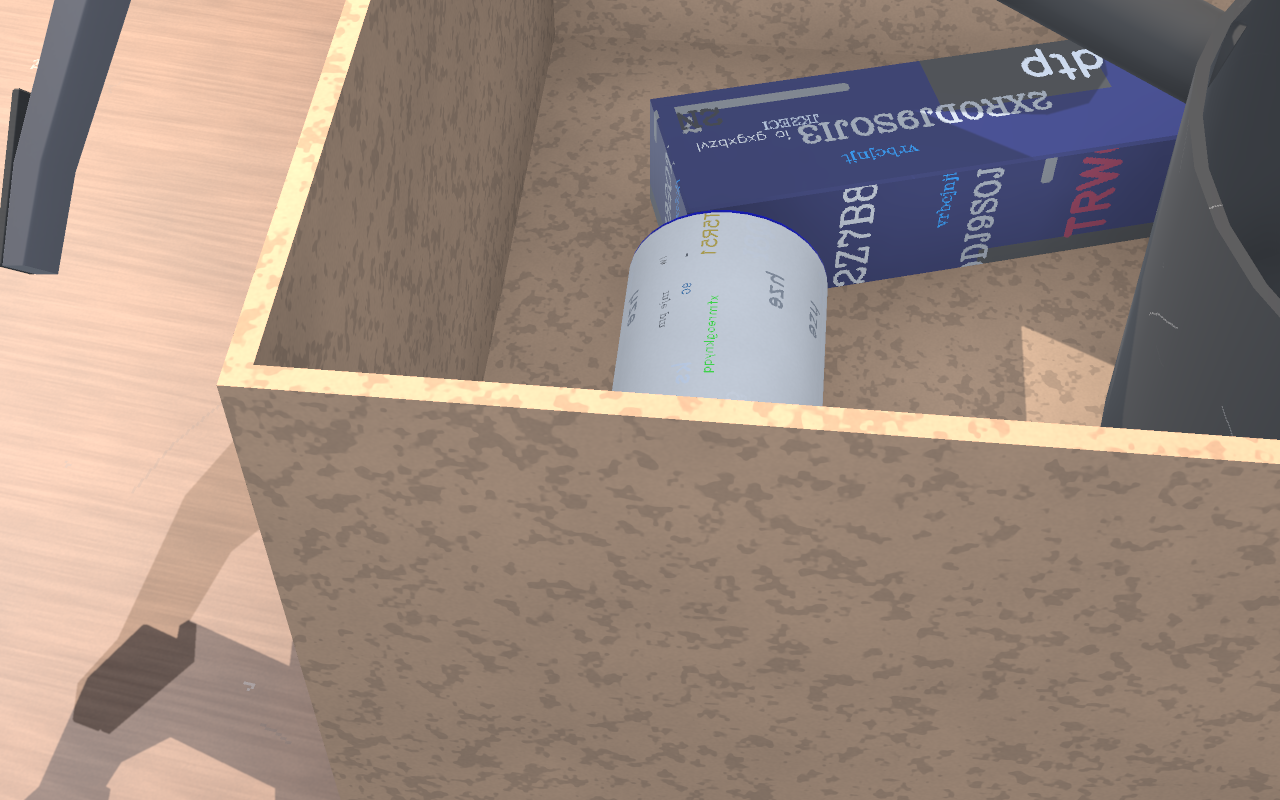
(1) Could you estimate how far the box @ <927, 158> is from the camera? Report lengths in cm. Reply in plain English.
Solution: Approximately 47 cm.
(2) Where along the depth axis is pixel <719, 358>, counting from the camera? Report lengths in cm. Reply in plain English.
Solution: The camera is 41 cm from pixel <719, 358>.
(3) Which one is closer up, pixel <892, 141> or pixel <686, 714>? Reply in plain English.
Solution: I'd say pixel <686, 714>.
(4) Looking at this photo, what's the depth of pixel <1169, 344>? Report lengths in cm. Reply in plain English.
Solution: Around 38 cm.
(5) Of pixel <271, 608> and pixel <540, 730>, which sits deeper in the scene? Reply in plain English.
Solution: My answer is pixel <271, 608>.
